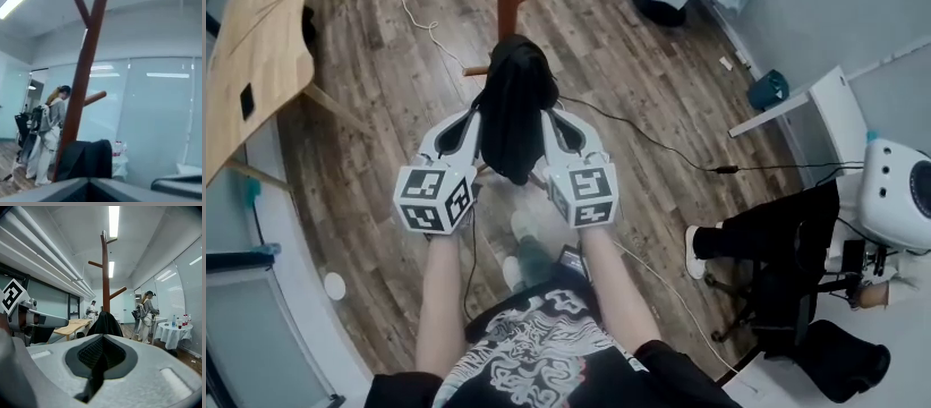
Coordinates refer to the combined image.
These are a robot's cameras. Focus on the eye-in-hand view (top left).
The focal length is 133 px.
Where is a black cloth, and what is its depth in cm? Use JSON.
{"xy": [87, 158], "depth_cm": 19.8}
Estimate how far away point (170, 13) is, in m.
1.99
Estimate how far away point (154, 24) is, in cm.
216.3
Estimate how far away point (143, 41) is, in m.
2.26
